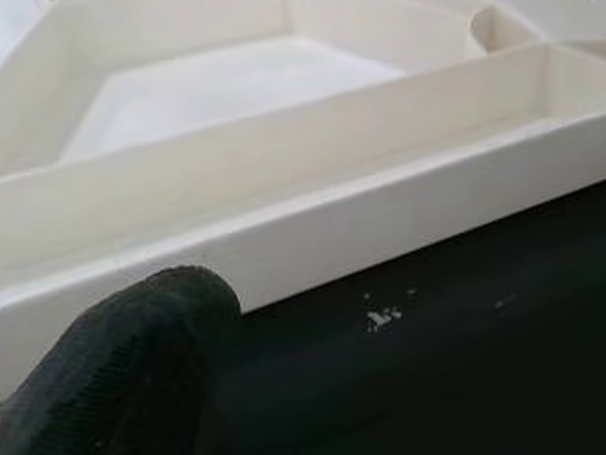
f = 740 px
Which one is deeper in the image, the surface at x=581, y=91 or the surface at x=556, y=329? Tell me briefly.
The surface at x=581, y=91, by depth.
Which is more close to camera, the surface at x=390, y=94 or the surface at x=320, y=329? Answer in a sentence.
The surface at x=320, y=329 is closest.
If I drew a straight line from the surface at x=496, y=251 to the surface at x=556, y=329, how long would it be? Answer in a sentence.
I get 31 millimeters.
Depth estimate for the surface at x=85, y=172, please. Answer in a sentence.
It's 228 millimeters away.
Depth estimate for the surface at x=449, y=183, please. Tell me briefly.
About 227 millimeters.
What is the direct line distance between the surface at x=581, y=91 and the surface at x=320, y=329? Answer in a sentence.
It comes to 144 millimeters.
